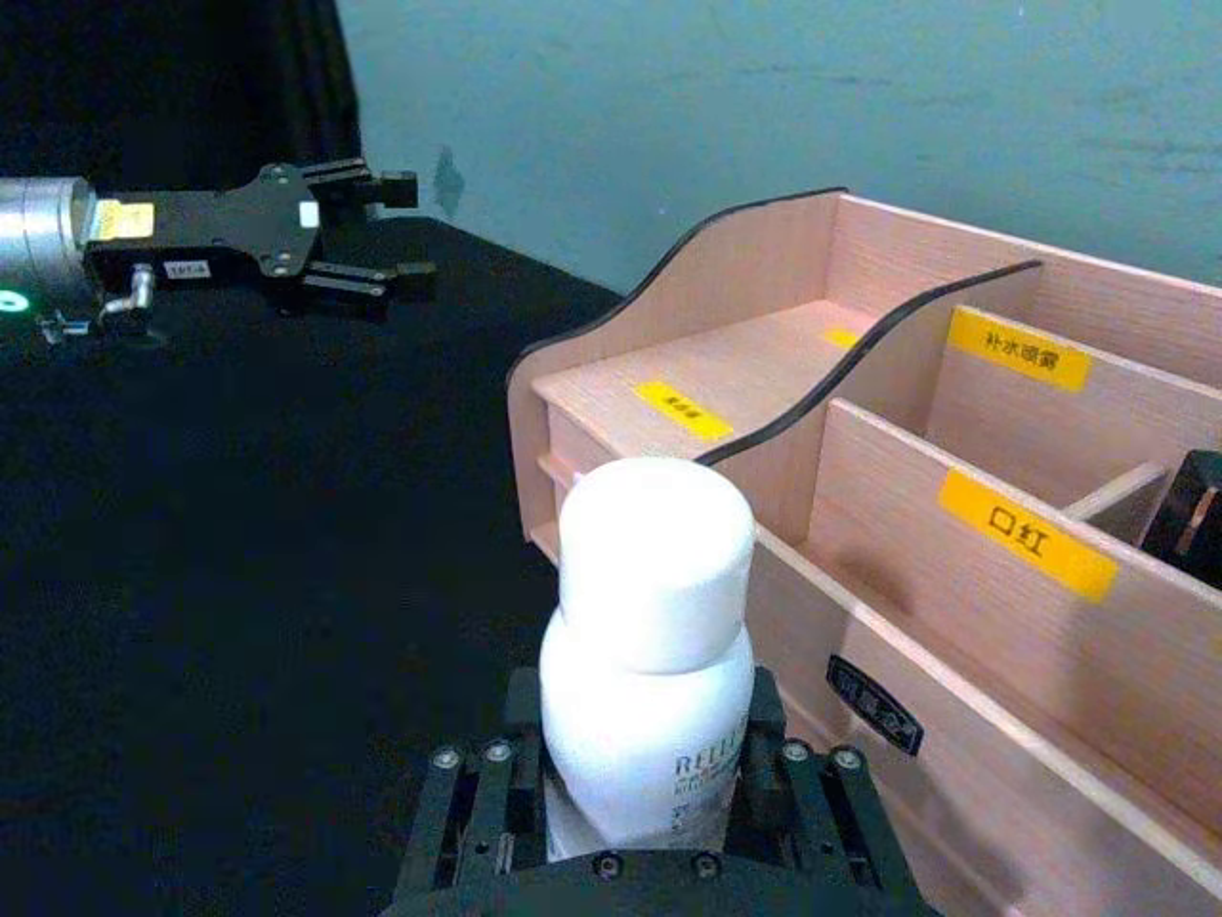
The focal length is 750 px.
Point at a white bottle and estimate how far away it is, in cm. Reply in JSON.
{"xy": [646, 667], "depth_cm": 12.3}
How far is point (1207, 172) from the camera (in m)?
0.309
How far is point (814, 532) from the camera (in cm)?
28.1
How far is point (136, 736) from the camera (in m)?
0.272
